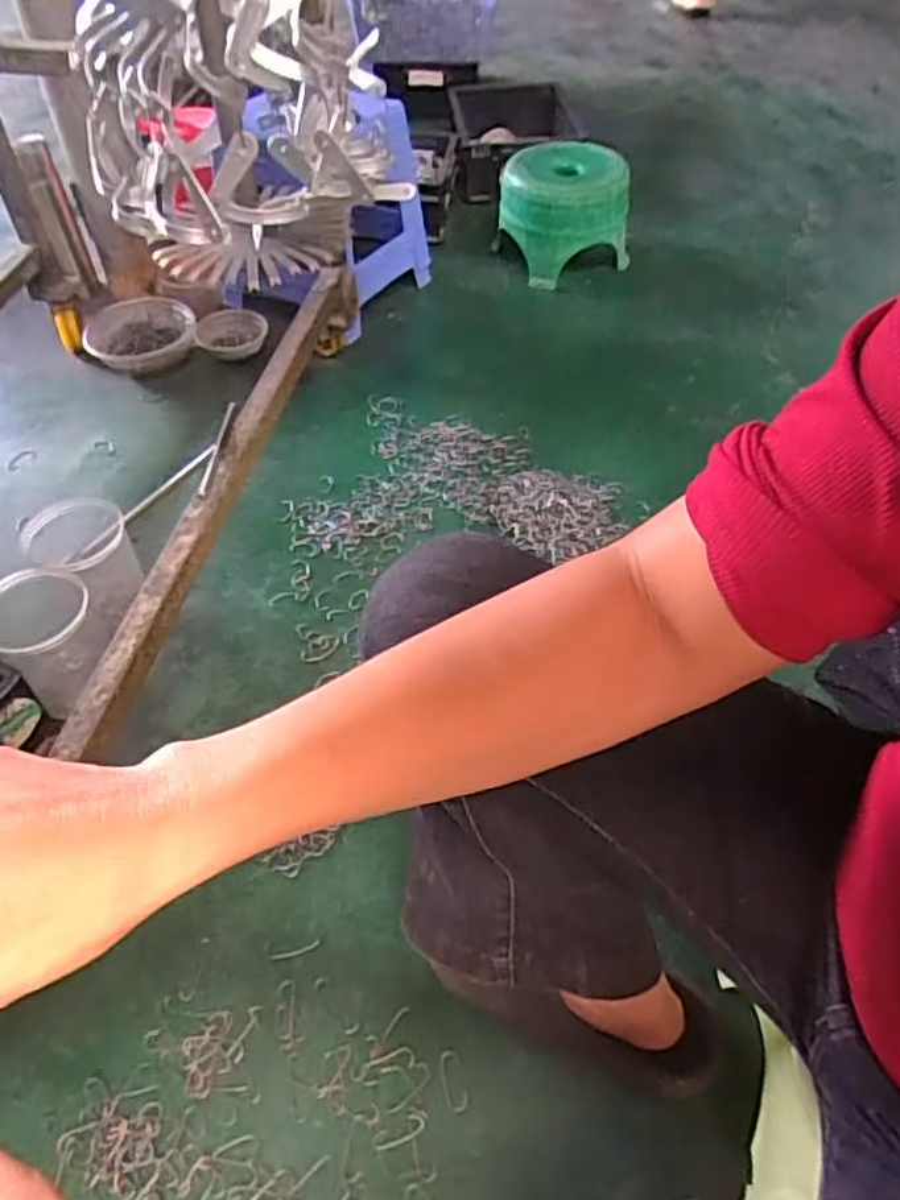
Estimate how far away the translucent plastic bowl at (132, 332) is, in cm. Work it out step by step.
Edges: (81, 336), (195, 336)
Physical size: about 17.7 cm
Apparent size = 195 - 81 = 114 px
Focal length: about 790 px
Depth = focal length * physical size / apparent size = 790 * 17.7 / 114 = 122.7 cm
